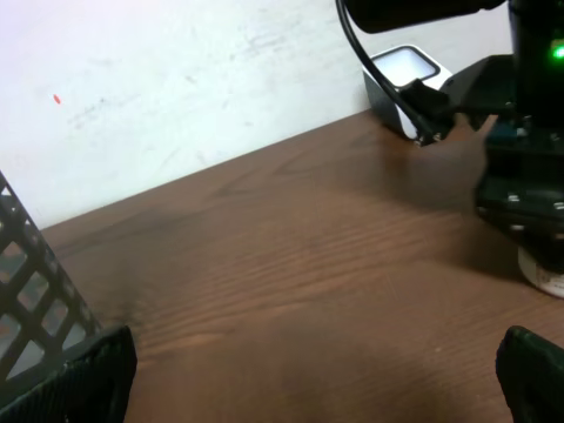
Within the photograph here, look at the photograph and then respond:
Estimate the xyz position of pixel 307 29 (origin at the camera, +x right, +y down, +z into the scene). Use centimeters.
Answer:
(3.6, -25.7, 53.7)

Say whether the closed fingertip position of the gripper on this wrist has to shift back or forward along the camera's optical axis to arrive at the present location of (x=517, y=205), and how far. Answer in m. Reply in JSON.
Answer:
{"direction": "forward", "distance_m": 0.096}

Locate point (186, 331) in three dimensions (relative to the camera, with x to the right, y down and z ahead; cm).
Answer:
(-8.3, 10.5, 34.0)

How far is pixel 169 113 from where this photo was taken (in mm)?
566

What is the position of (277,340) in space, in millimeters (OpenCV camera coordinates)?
(-3, 101, 300)

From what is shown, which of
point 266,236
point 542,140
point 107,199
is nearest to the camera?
point 542,140

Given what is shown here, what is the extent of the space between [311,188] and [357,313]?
8.11 inches

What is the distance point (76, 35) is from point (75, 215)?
0.873 feet

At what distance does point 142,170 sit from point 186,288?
279 millimetres

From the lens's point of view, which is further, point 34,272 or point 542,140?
point 34,272

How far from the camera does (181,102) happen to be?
56.1cm

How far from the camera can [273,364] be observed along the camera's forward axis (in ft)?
0.930

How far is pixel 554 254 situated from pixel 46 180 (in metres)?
0.633

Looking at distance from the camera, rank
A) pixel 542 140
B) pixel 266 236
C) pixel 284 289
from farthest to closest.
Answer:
pixel 266 236
pixel 284 289
pixel 542 140

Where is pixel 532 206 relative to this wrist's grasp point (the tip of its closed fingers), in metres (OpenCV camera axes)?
(0.123, -0.037, 0.091)

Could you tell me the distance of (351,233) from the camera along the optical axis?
1.235 feet

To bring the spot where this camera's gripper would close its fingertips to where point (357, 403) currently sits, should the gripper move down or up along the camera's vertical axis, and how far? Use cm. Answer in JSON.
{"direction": "down", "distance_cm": 8.8}

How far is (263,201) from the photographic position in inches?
18.89

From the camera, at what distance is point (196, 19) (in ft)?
1.680

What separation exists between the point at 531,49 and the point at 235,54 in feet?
1.445

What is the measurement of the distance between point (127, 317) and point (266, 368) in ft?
0.558

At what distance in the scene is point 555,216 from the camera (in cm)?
17.9

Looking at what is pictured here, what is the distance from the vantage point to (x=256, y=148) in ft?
2.014

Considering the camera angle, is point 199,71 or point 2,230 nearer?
point 2,230

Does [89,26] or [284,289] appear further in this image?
[89,26]

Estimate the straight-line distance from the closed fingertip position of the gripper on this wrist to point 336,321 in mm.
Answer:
210

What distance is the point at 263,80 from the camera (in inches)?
22.17
